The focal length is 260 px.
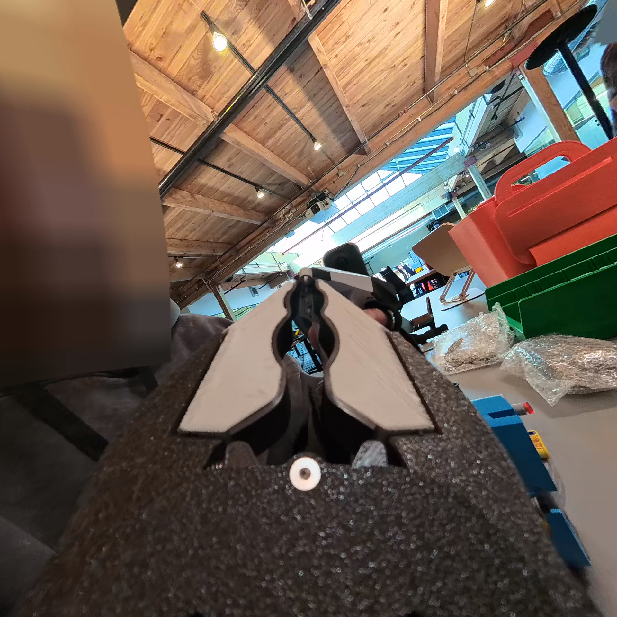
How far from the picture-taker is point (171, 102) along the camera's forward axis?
2275 mm

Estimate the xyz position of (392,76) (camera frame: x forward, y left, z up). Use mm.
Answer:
(3740, -1214, 3349)

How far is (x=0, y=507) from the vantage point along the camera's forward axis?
7.33 inches

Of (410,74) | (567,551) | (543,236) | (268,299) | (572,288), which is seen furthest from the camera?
(410,74)

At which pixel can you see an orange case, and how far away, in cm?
[534, 213], 54.7 cm

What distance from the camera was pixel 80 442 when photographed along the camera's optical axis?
0.234 meters

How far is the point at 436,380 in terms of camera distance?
7.6 cm

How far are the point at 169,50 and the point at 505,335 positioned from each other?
3.178 m

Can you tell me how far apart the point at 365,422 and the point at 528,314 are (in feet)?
1.547

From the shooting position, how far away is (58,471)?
0.700ft

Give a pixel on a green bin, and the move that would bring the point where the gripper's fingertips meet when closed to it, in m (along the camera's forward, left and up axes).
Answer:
(550, 300), offset (0.237, -0.365, -0.003)

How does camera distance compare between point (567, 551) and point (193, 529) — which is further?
point (567, 551)

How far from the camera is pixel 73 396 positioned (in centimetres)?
25.2

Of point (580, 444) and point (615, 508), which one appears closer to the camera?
point (615, 508)

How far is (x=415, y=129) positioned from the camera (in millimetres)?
4592

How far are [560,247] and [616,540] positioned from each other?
565mm

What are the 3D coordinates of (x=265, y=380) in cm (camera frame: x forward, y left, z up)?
(7.6, 1.3, -2.1)

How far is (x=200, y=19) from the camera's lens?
2075 millimetres
